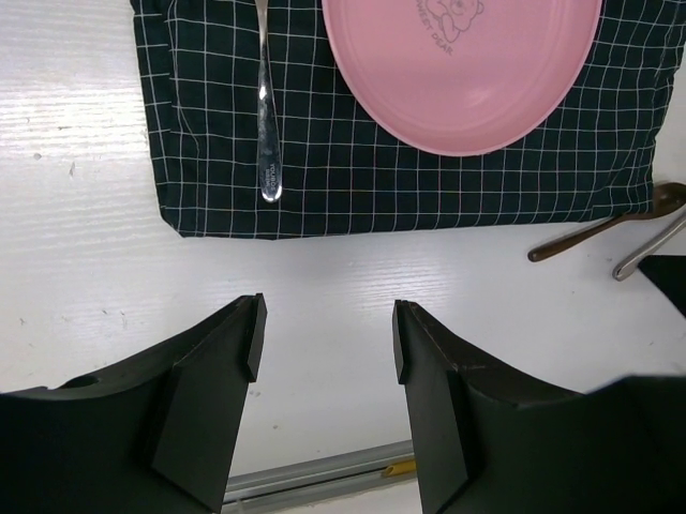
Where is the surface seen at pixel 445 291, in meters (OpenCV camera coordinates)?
(0.088, 0.027, 0.365)

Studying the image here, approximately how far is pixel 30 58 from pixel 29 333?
17.8 cm

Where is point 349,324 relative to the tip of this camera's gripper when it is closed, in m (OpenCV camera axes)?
(0.012, 0.037, 0.201)

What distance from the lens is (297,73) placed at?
27.0cm

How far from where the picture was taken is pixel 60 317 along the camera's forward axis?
29.0 centimetres

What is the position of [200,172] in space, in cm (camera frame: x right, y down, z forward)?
(-9.4, -5.8, 27.7)

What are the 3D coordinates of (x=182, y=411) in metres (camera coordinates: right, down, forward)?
(-0.032, 0.030, 0.084)

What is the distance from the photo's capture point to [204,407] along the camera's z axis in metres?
0.10

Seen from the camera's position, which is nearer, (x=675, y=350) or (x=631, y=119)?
(x=631, y=119)

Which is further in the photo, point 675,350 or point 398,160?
point 675,350

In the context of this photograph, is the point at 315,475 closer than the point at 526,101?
No

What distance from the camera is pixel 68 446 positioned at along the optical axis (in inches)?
2.09

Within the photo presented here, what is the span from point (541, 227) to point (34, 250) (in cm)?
39.0

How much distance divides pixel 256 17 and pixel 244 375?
0.736 feet

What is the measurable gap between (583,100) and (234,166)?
277mm

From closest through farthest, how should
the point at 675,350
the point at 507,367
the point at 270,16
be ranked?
the point at 507,367 < the point at 270,16 < the point at 675,350

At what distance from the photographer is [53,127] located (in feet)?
0.83

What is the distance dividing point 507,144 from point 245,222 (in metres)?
0.20

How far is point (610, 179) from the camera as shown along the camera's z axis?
35.7 centimetres

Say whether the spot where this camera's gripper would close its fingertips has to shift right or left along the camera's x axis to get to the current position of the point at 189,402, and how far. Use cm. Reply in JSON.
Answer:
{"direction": "left", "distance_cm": 2.6}

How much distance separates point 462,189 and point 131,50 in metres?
0.24

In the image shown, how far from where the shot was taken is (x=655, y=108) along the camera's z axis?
34.8 centimetres

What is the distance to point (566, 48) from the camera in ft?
0.99

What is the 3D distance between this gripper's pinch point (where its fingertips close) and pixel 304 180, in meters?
0.16

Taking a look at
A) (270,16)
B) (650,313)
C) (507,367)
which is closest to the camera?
(507,367)

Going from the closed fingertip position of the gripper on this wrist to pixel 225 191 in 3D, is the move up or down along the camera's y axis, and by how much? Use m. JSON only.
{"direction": "up", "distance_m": 0.064}

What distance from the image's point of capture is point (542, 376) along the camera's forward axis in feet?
1.41
